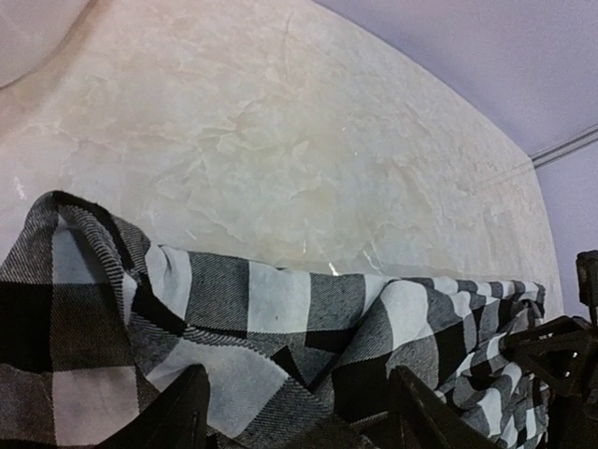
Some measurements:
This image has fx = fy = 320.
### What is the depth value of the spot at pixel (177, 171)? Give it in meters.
0.167 m, roughly.

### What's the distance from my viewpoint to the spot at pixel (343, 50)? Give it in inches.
11.6 in.

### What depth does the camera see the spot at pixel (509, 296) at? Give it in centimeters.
It's roughly 30.1 cm from the lens.

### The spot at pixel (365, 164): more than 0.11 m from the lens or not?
yes

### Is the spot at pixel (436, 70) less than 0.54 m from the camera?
yes

